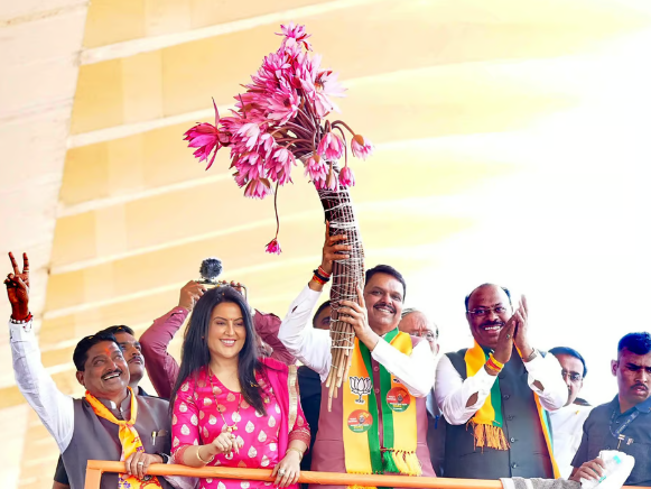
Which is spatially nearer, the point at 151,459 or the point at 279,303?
the point at 151,459

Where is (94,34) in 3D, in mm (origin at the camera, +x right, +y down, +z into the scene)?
(-2192, -1995, 20176)

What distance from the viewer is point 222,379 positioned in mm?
9164

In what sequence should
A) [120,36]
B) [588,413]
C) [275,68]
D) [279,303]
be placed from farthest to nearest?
1. [279,303]
2. [120,36]
3. [588,413]
4. [275,68]

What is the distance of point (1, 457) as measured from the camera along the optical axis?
37.5 meters

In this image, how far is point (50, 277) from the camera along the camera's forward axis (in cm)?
2987

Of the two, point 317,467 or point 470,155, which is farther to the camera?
point 470,155

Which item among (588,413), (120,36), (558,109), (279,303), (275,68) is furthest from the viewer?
(279,303)

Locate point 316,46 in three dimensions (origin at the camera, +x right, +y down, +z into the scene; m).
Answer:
(-0.10, -2.15, 23.00)

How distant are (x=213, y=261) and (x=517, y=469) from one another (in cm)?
282

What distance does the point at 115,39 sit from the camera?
2056 cm

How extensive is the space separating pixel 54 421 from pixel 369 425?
1.35m

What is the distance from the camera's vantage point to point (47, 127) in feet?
71.1

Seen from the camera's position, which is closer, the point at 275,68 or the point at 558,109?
the point at 275,68

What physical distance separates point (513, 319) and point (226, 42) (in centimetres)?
1410

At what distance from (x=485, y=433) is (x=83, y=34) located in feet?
35.8

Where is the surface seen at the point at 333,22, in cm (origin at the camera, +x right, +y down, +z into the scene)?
(8, -239, 2288)

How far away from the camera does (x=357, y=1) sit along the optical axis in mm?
22419

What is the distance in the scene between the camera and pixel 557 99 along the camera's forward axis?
2624cm

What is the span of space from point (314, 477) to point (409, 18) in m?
14.8

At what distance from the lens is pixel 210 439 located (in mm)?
8954

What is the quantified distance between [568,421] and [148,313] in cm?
2585

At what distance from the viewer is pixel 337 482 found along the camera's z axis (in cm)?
873
